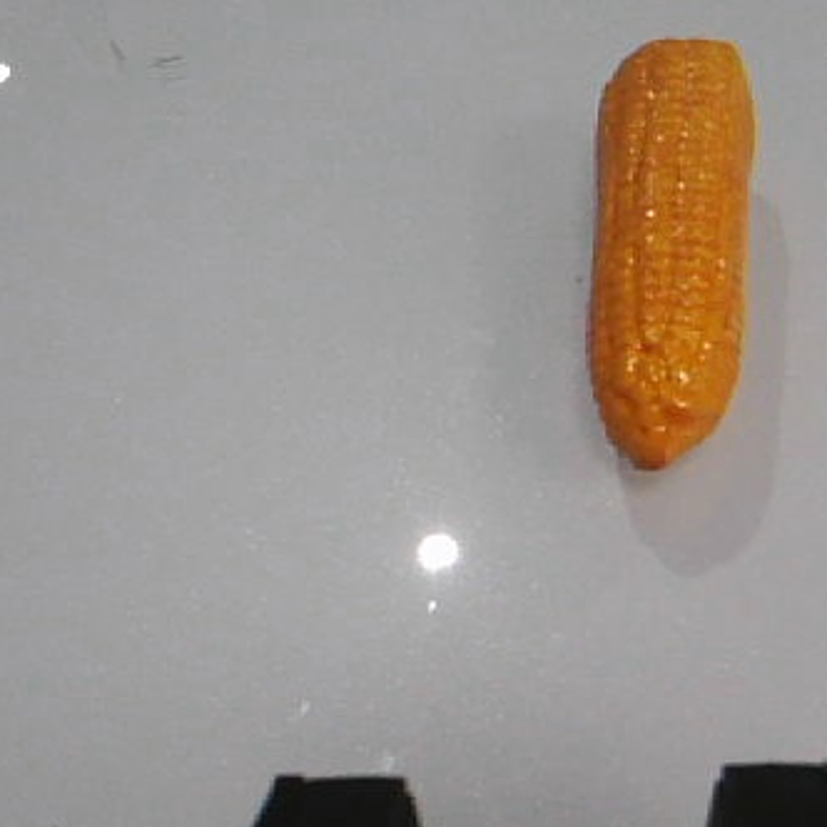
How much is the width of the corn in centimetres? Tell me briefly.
The true width of the corn is 3.9 centimetres.
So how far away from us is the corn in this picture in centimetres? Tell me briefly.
From the lens, the corn is about 32.5 centimetres away.
